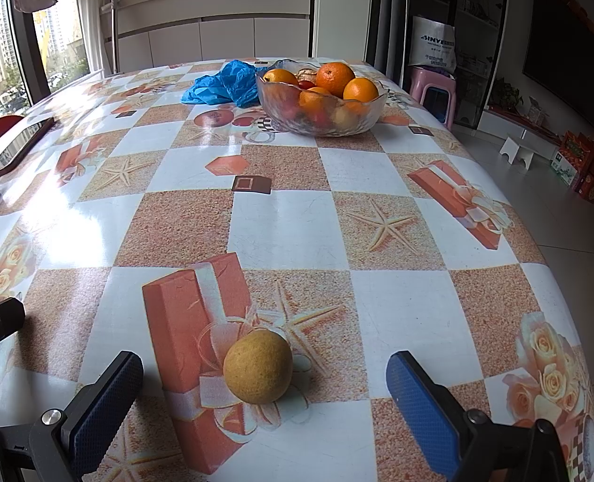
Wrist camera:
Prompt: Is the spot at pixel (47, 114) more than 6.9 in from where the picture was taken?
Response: Yep

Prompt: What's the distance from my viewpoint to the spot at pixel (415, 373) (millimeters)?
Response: 88 mm

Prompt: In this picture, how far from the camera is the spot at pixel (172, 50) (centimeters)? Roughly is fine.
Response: 123 cm

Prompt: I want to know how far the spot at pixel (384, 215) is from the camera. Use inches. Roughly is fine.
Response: 7 in

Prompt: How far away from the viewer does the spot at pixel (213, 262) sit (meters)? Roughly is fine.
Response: 0.14 m

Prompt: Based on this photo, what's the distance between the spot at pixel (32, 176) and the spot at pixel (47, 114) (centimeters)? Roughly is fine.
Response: 30 cm

